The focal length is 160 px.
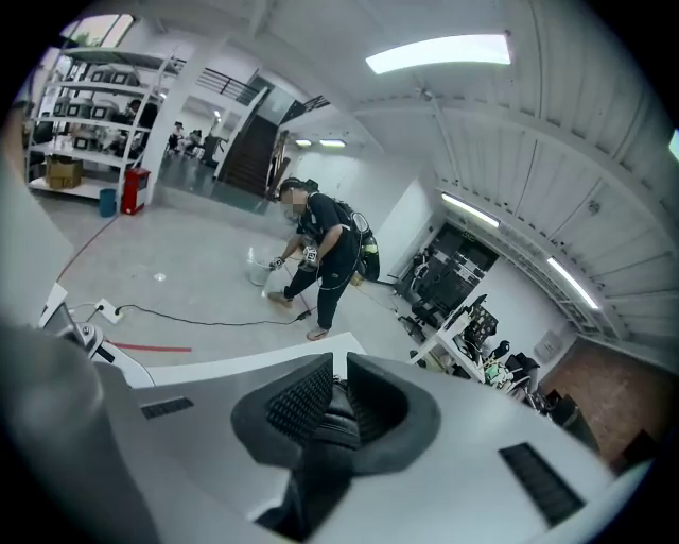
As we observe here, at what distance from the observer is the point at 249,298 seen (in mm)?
1447

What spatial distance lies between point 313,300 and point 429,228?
3.651 metres

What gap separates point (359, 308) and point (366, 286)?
109.4 centimetres

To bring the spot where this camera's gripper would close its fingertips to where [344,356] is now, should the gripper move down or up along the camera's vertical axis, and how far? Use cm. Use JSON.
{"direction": "down", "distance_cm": 19.8}

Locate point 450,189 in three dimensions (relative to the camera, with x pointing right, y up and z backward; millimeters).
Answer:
(2275, 1752, -2646)

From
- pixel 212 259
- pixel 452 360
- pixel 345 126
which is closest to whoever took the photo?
pixel 212 259

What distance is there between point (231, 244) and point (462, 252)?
513.6cm

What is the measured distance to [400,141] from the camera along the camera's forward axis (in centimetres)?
238.0

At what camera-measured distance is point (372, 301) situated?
3033 mm

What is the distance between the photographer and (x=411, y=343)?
2447 millimetres

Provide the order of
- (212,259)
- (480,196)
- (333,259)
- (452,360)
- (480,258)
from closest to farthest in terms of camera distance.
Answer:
(333,259) → (212,259) → (452,360) → (480,196) → (480,258)

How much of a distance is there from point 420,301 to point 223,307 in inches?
122.70

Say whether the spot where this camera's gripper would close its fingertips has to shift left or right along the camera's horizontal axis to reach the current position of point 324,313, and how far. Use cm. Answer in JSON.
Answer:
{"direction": "left", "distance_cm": 12.6}

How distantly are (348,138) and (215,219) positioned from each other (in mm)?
3664

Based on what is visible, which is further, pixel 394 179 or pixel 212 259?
pixel 394 179

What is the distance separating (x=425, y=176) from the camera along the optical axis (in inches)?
102.22

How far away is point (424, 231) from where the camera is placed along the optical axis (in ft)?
12.457

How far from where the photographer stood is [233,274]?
1.556 m

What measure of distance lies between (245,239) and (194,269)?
111.2cm

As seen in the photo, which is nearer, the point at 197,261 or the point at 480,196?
the point at 197,261

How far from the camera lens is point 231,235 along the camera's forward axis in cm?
212.1

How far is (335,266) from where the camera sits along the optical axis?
3.986 ft

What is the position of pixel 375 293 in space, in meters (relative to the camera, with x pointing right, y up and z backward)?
(0.788, -0.391, -3.403)

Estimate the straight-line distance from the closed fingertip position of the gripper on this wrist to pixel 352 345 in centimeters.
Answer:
46.7

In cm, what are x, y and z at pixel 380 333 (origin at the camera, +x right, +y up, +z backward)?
(61.5, -84.4, -224.7)

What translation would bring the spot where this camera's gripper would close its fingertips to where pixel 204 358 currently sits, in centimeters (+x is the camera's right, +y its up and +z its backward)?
(-86.2, -48.3, -68.1)

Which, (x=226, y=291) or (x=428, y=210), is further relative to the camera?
(x=428, y=210)
